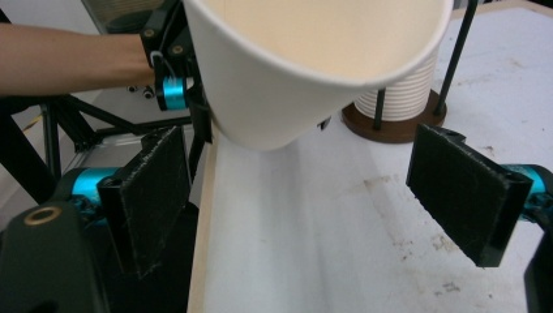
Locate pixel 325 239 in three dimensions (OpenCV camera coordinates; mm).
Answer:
(38, 63, 216)

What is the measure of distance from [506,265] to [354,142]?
0.504 feet

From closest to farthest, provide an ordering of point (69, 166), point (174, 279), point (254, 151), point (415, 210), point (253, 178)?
point (415, 210)
point (253, 178)
point (254, 151)
point (174, 279)
point (69, 166)

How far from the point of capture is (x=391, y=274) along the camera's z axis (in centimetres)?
18.8

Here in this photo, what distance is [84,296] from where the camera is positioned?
45 millimetres

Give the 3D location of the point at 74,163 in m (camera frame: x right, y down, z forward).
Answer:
(-1.083, 0.041, 1.516)

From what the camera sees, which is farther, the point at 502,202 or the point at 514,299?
the point at 514,299

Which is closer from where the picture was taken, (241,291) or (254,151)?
(241,291)

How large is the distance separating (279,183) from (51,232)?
214mm

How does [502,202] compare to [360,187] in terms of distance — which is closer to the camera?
[502,202]

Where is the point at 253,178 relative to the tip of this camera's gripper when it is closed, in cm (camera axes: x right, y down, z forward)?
(-3.1, 1.5, 16.4)

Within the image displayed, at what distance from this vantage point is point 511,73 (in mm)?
332

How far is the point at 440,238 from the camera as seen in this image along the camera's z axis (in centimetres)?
20.1

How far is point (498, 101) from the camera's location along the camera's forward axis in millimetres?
299

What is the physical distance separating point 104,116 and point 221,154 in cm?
144.1

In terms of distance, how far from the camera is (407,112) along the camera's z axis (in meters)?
0.281

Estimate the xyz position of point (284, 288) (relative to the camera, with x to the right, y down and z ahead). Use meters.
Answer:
(0.006, 0.091, 0.194)

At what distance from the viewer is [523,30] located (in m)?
0.405

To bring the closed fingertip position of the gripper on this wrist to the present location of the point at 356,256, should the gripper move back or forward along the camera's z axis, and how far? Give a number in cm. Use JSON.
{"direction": "forward", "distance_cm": 8.9}

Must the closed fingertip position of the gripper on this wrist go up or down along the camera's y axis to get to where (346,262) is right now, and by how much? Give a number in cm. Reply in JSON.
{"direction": "down", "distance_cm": 6.9}

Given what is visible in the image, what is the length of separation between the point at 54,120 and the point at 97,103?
2.560 feet

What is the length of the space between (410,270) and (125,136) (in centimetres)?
170.9

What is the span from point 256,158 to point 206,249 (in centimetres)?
10.7

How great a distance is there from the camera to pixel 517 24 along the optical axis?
0.421 metres

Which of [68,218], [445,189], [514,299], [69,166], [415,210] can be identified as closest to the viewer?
[68,218]

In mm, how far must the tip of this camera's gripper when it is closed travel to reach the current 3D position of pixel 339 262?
118

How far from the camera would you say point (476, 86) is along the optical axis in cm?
32.5
